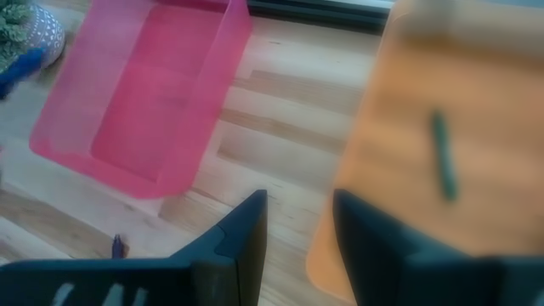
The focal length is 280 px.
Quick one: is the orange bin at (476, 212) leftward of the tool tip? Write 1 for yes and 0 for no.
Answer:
0
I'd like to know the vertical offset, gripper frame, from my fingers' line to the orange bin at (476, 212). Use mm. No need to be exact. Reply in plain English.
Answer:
Nudge it 81 millimetres down.
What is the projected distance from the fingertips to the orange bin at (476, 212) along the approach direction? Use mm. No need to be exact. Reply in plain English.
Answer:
Approximately 119 millimetres.
